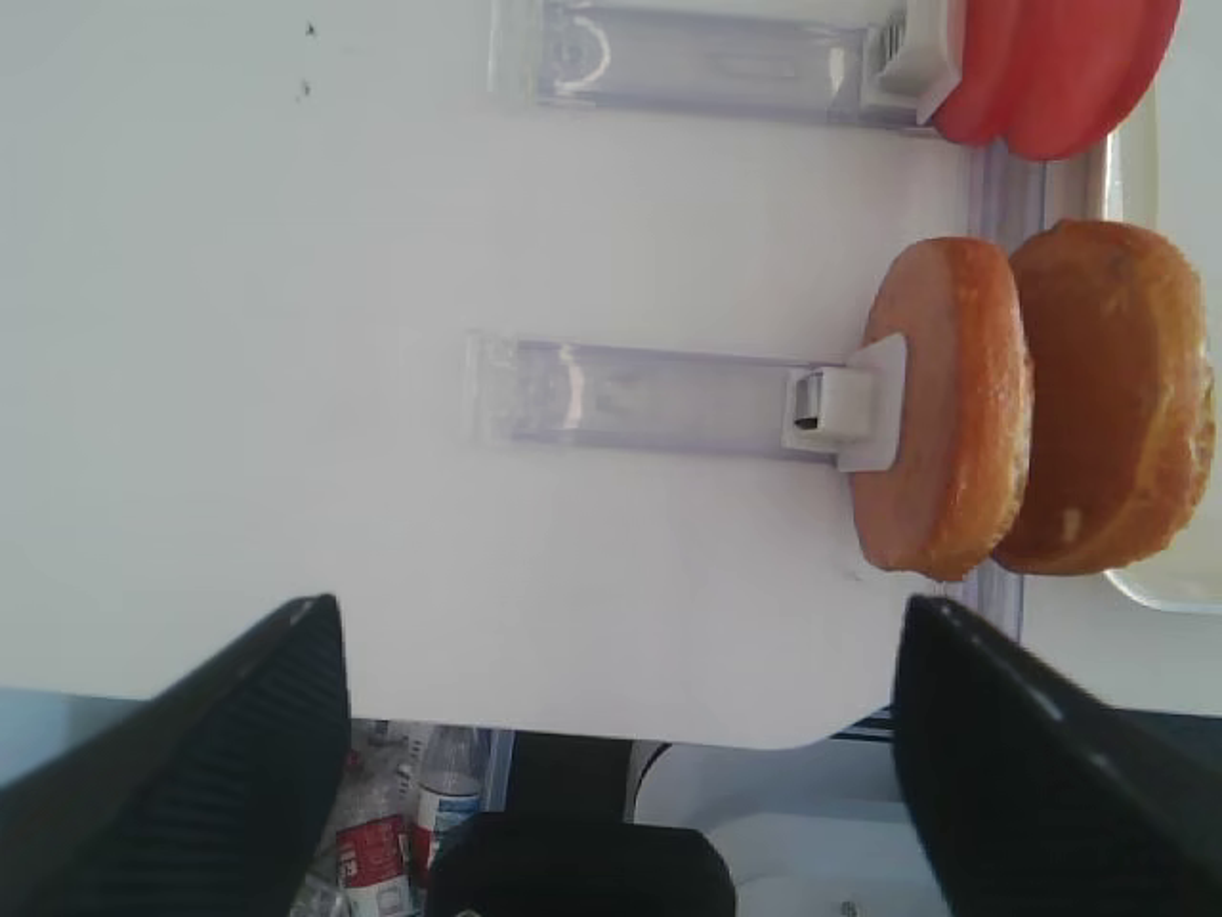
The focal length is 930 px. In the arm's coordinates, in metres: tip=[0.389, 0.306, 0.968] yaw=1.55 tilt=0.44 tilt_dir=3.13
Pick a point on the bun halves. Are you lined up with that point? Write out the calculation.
Bun halves: at (946, 430)
Spot straight below the gripper: (613, 540)
Error right in the picture: about 0.078 m
Error up in the picture: about 0.032 m
Picture right, in the arm's axes = (cos(yaw), sin(yaw)) = (cos(1.55), sin(1.55)) = (0.021, 1.000)
Picture up, in the arm's axes = (-sin(yaw), cos(yaw)) = (-1.000, 0.021)
Move = error right * picture right + error up * picture up = 0.078 * (0.021, 1.000) + 0.032 * (-1.000, 0.021) = (-0.030, 0.079) m
New position = tip + move = (0.389, 0.306) + (-0.030, 0.079) = (0.359, 0.385) m
Distance to move = sqrt((-0.030)^2 + 0.079^2) = 0.085 m
Lined up (within 0.02 m)? 0.085 >= 0.02, so no
